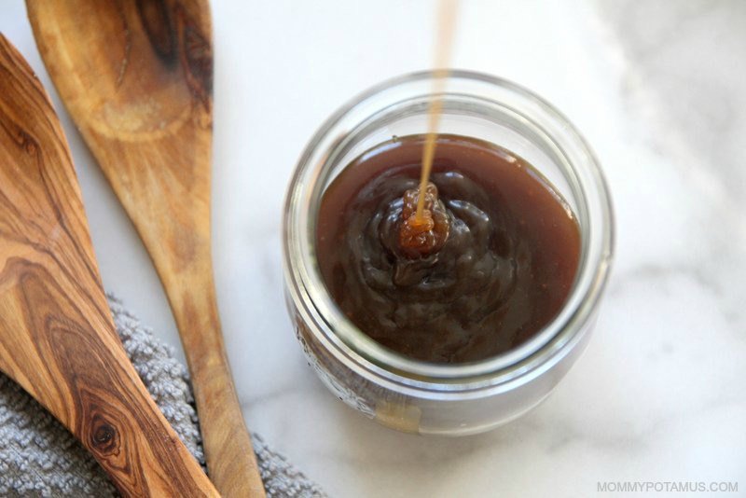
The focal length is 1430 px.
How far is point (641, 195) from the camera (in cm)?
40.5
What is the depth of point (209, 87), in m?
0.40
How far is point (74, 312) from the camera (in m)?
0.38
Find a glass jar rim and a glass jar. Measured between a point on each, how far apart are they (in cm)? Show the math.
Glass jar rim: pixel (401, 364), depth ≈ 32.7 cm
Glass jar: pixel (406, 376), depth ≈ 33.0 cm
Gap across the image ≈ 0.3 cm
Depth gap = 33.0 - 32.7 = 0.3 cm
Total distance = √(gap across the image² + depth gap²) = √(0.3² + 0.3²) = 0.4 cm
